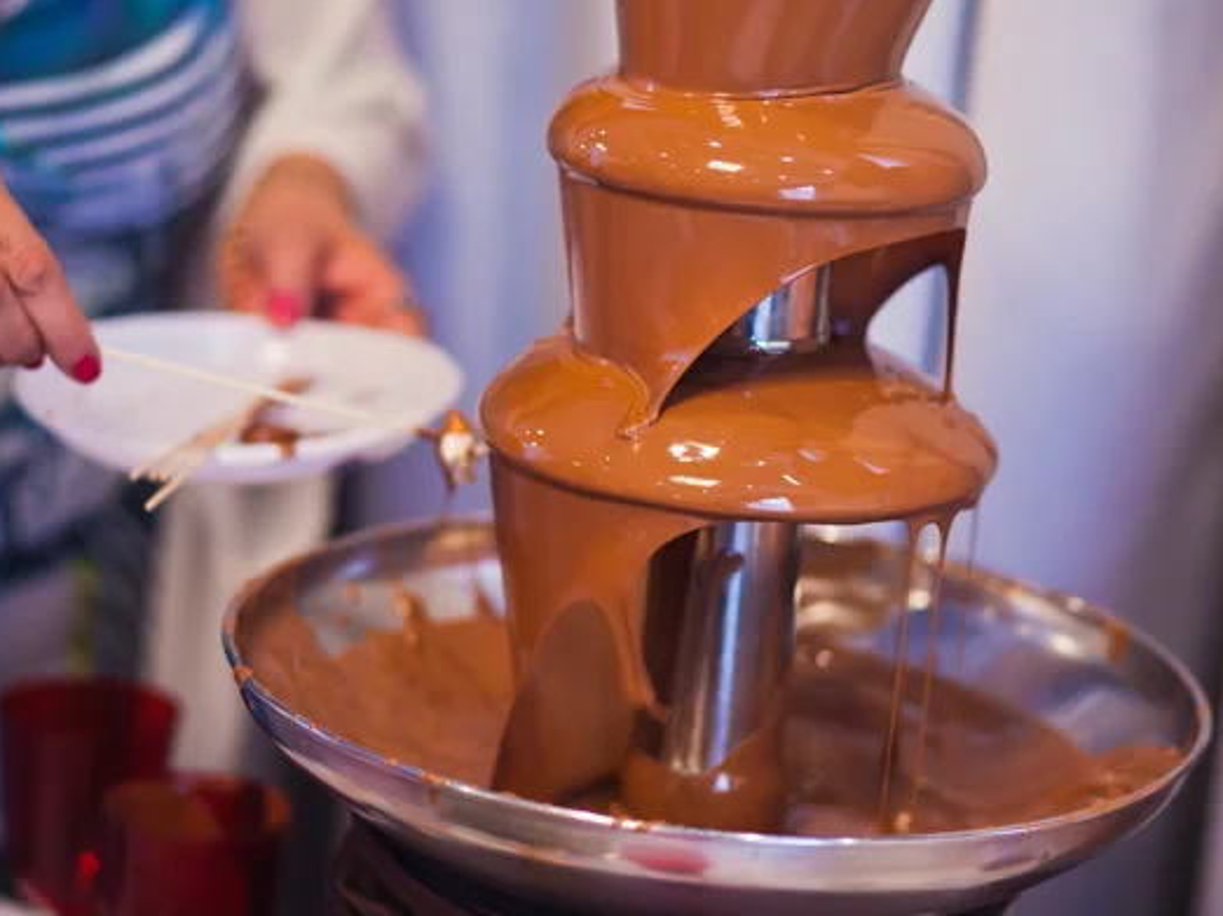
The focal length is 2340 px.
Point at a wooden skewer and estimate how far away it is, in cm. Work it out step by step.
Location: (265, 392)
Endpoints: (101, 350), (439, 436)
Size in pixels = √((439 - 101)² + (436 - 350)²) = 349 px
Physical size ≈ 12.6 cm
Distance from the camera = focal length × physical size / size in pixels = 2340 × 12.6 / 349 = 84.5 cm
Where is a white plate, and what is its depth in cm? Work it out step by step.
Location: (258, 359)
Endpoints: (19, 401), (460, 387)
Size in pixels = √((460 - 19)² + (401 - 387)²) = 441 px
Physical size ≈ 18.8 cm
Distance from the camera = focal length × physical size / size in pixels = 2340 × 18.8 / 441 = 99.8 cm
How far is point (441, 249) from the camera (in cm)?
134.4
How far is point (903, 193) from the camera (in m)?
0.719
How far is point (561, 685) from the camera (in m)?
0.772
